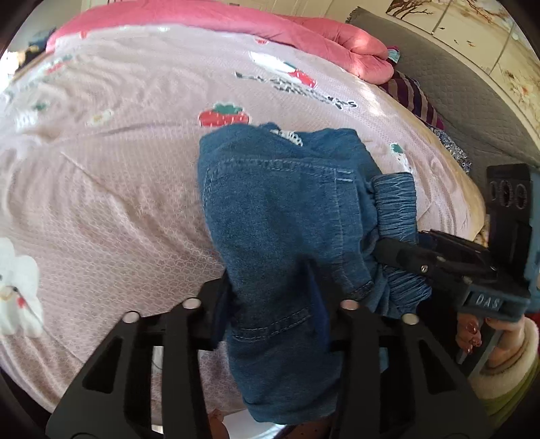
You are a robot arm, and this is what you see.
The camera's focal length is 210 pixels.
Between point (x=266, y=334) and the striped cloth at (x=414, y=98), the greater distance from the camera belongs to the striped cloth at (x=414, y=98).
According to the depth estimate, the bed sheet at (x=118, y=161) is 5.3 inches from the camera.
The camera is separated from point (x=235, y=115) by 8.7 inches.
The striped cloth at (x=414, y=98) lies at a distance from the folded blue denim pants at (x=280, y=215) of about 47.5 inches.
